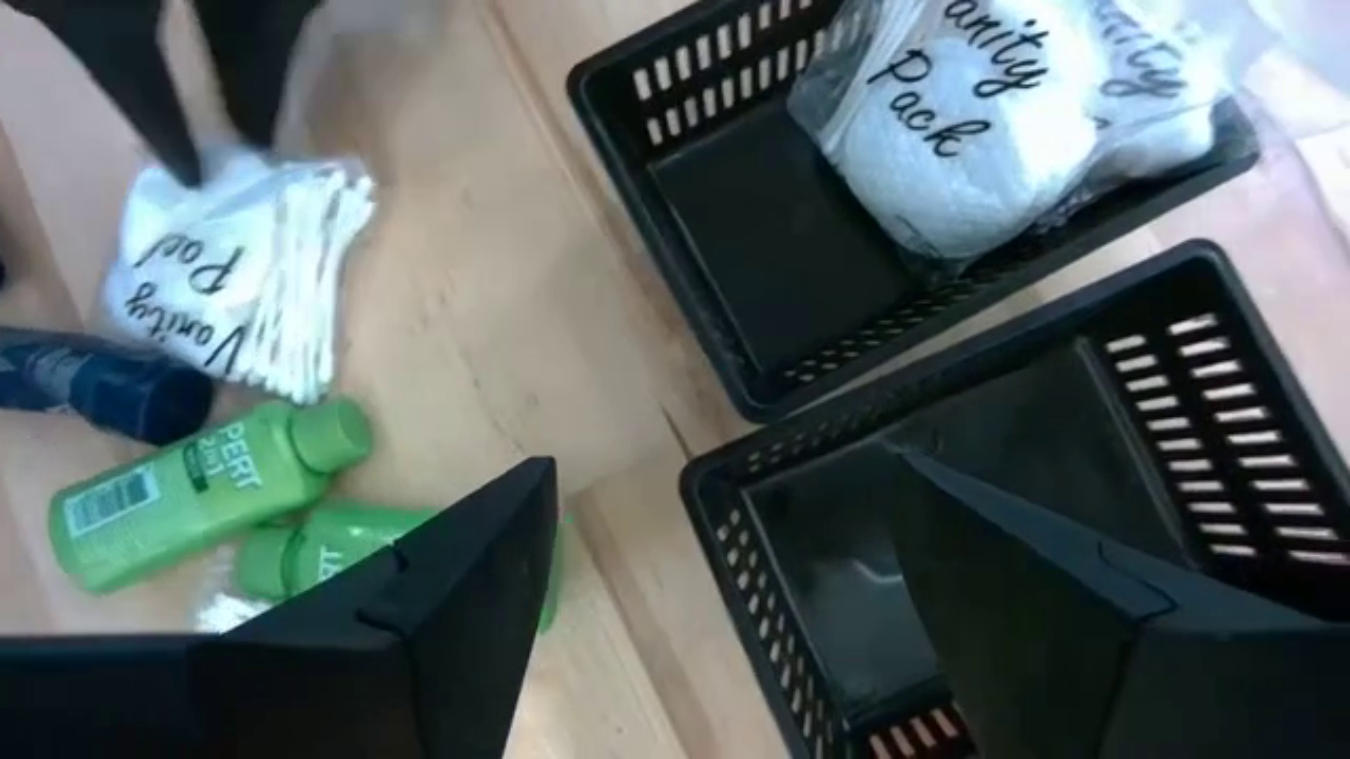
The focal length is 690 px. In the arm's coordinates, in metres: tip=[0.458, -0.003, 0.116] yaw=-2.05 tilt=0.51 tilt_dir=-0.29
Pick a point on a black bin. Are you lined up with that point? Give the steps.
Black bin: pixel (718, 235)
Spot straight below the gripper: (742, 483)
Offset right in the image ≈ -0.007 m
Offset up in the image ≈ 0.084 m
Image right, in the arm's axes = (cos(yaw), sin(yaw)) = (cos(-2.05), sin(-2.05)) = (-0.461, -0.887)
Image up, in the arm's axes = (-sin(yaw), cos(yaw)) = (0.887, -0.461)
Move = offset right * image right + offset up * image up = -0.007 * (-0.461, -0.887) + 0.084 * (0.887, -0.461) = (0.078, -0.033) m
New position = tip + move = (0.458, -0.003) + (0.078, -0.033) = (0.536, -0.036) m
Distance to move = sqrt(0.078^2 + (-0.033)^2) = 0.085 m
Lined up (within 0.02 m)? 0.085 >= 0.02, so no
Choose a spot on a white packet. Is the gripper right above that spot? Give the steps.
White packet: pixel (992, 106)
Spot straight below the gripper: (742, 483)
Offset right in the image ≈ 0.066 m
Offset up in the image ≈ 0.096 m
Image right, in the arm's axes = (cos(yaw), sin(yaw)) = (cos(-2.05), sin(-2.05)) = (-0.461, -0.887)
Image up, in the arm's axes = (-sin(yaw), cos(yaw)) = (0.887, -0.461)
Move = offset right * image right + offset up * image up = 0.066 * (-0.461, -0.887) + 0.096 * (0.887, -0.461) = (0.055, -0.103) m
New position = tip + move = (0.458, -0.003) + (0.055, -0.103) = (0.513, -0.106) m
Distance to move = sqrt(0.055^2 + (-0.103)^2) = 0.117 m
Lined up (within 0.02 m)? 0.117 >= 0.02, so no
